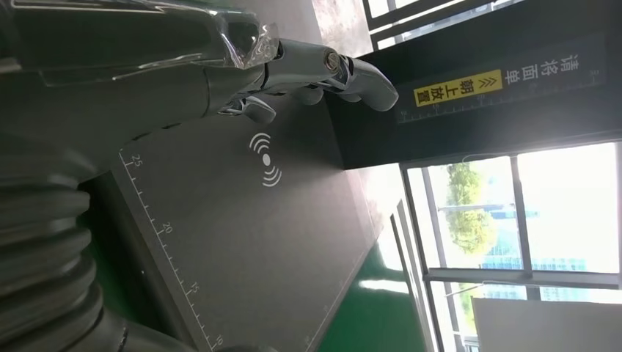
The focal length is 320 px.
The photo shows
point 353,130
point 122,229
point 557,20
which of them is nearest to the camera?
point 122,229

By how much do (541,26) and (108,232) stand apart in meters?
0.41

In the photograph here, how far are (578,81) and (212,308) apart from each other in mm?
391

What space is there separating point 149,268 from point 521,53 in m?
0.39

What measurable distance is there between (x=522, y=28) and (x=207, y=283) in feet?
1.23

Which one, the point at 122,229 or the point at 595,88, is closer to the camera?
the point at 122,229

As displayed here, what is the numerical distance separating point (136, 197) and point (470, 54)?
1.140 feet

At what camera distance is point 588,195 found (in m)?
2.19

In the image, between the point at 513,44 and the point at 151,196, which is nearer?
the point at 151,196

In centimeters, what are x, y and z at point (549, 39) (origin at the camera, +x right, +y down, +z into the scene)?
(23.2, -13.4, 30.5)

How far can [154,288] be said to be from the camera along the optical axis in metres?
0.21

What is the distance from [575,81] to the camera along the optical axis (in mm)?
305

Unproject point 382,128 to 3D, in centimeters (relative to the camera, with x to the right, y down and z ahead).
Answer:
(9.4, -6.5, 41.5)

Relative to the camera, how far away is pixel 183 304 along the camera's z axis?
0.718 feet

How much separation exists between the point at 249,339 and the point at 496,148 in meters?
0.33

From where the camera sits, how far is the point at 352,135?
1.450ft

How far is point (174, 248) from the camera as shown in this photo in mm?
217

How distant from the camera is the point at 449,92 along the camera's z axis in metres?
0.36

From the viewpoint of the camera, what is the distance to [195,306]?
0.740ft

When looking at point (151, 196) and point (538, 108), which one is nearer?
point (151, 196)

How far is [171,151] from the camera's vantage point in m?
0.23

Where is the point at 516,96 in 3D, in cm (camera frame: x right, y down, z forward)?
(21.8, -8.7, 33.2)

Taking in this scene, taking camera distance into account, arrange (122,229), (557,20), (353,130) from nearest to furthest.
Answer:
(122,229)
(557,20)
(353,130)
